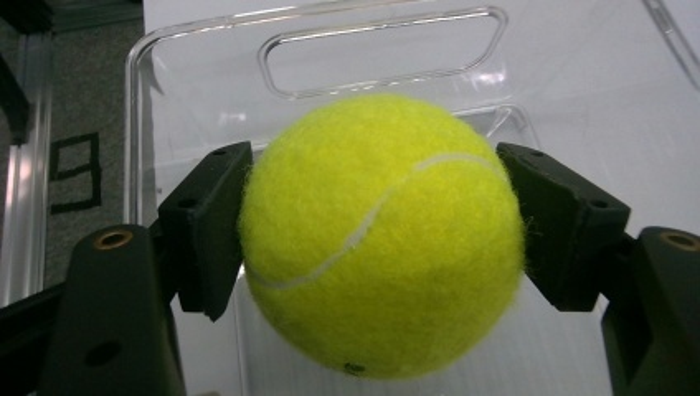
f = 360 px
Prompt: Estimate the camera's range to the ball at column 380, row 236. Reply in plain English.
Response: Somewhere near 6.9 centimetres.

Prompt: Estimate the camera's range to the surface at column 157, row 27. Reply in plain English.
Response: Somewhere near 20.2 centimetres.

Prompt: Estimate the camera's range to the surface at column 643, row 86. Reply in plain English.
Response: Somewhere near 18.3 centimetres.

Prompt: Estimate the camera's range to the surface at column 415, row 266. Reply in plain English.
Response: Somewhere near 6.9 centimetres.

Prompt: Estimate the camera's range to the surface at column 220, row 22. Reply in plain English.
Response: Somewhere near 10.9 centimetres.

Prompt: Estimate the camera's range to the surface at column 99, row 121. Reply in plain English.
Response: Somewhere near 94.1 centimetres.

